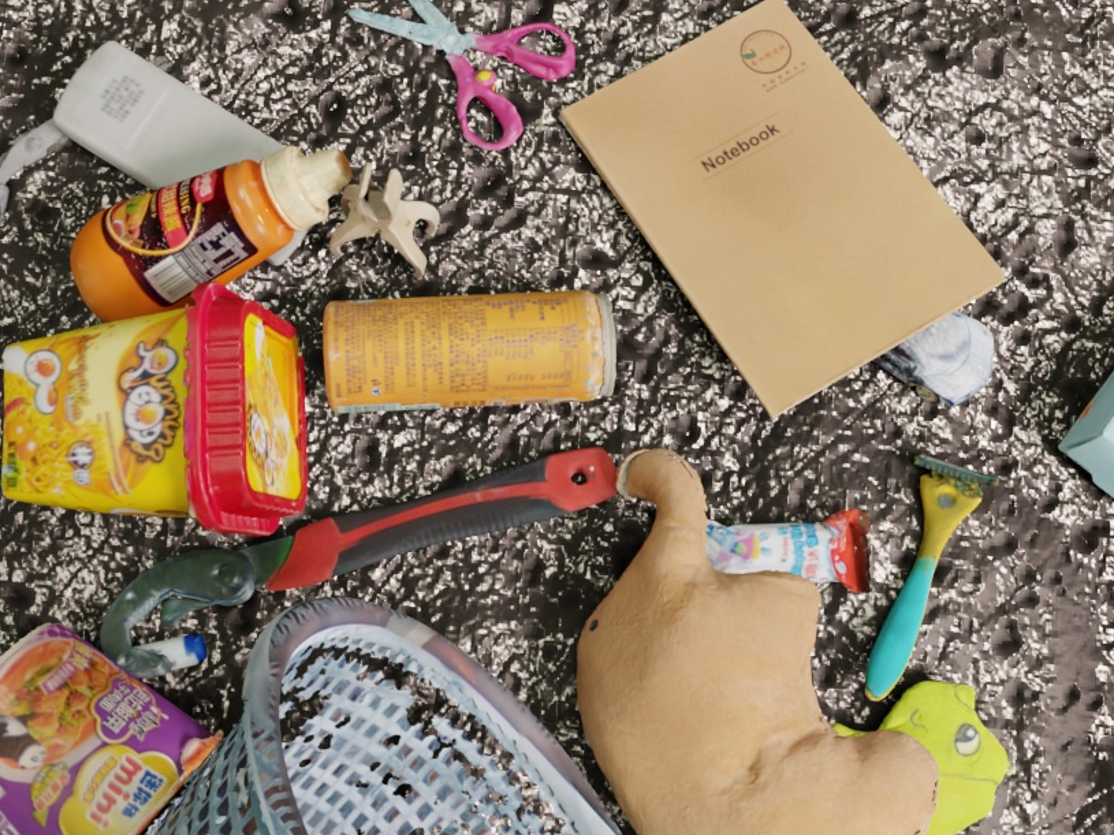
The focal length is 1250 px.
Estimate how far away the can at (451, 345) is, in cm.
64.5
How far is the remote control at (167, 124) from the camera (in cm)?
67.8
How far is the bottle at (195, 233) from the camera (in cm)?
63.2
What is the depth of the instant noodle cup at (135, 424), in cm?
61.3
